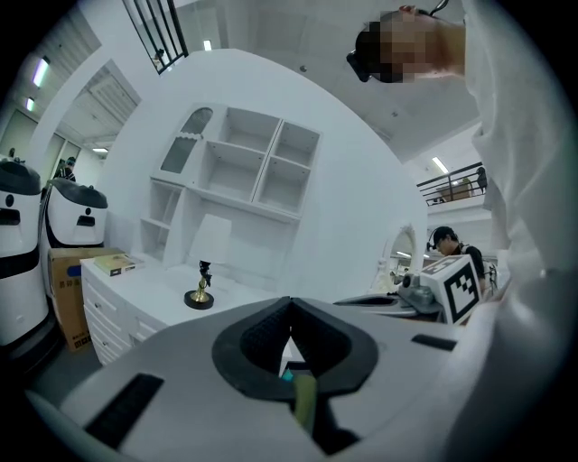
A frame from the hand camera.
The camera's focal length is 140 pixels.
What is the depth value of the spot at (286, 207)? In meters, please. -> 1.005 meters.
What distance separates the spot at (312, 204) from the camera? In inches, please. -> The spot at (312, 204) sits about 40.6 inches away.
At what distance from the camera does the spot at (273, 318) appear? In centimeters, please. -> Looks like 7.5 centimeters.
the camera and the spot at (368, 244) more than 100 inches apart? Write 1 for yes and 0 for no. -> 0
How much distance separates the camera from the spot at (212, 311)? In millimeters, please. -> I'd say 474 millimeters.
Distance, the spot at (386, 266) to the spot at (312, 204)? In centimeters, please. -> Close to 94.1 centimeters.
